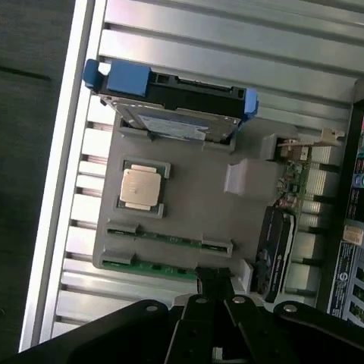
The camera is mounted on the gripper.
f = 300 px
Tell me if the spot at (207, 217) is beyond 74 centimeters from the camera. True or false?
false
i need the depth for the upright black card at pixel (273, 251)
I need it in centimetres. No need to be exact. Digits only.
28
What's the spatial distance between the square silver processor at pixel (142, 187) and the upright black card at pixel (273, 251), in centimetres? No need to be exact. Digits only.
16
